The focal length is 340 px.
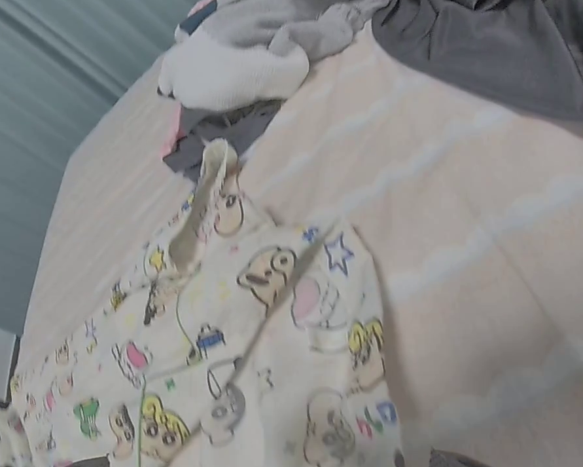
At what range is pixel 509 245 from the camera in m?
0.164

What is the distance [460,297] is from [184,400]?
17.8cm

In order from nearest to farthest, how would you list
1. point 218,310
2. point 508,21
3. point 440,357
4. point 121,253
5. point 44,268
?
point 440,357
point 218,310
point 508,21
point 121,253
point 44,268

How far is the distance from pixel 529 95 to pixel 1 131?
5.525 ft

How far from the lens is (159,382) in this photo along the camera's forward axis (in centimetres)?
20.3

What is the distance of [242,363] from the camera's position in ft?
0.698

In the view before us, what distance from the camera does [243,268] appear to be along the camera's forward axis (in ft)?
0.688

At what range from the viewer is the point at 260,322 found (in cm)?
21.3

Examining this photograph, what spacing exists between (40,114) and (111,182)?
3.182ft

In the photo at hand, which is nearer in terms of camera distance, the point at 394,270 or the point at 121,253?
the point at 394,270

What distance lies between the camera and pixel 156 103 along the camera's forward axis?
0.698m

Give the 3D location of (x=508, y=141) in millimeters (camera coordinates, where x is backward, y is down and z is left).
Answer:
(-196, -61, -136)

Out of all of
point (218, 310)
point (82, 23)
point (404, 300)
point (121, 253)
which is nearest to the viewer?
point (404, 300)

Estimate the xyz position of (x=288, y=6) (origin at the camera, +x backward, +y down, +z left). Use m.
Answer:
(-0.346, -0.250, 0.000)

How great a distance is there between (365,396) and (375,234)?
101 millimetres

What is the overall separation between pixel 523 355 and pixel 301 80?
330mm

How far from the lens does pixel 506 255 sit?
162 millimetres

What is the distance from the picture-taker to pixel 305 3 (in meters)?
0.352

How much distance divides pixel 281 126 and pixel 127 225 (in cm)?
26.2

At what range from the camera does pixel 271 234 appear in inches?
8.73

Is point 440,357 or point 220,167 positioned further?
point 220,167

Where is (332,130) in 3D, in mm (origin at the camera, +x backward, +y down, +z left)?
(-296, -90, -36)
